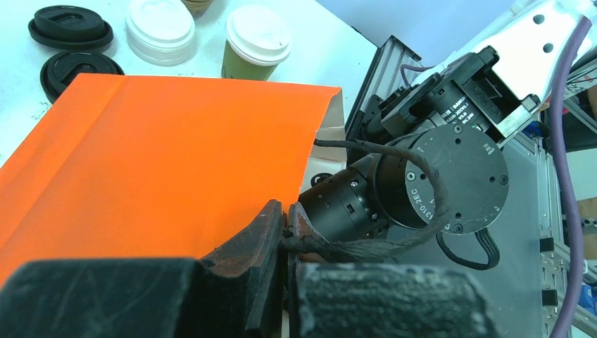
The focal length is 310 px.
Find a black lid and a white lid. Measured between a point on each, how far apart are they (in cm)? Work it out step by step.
Black lid: at (67, 27), depth ~ 36.6 cm
White lid: at (258, 34), depth ~ 38.2 cm
Offset across the image ~ 23.0 cm
Depth offset = 38.2 - 36.6 = 1.6 cm
Total distance = sqrt(offset across the image**2 + depth offset**2) = sqrt(23.0**2 + 1.6**2) = 23.1 cm
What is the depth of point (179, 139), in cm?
22.0
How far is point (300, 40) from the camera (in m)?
0.589
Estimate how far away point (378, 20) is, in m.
0.702
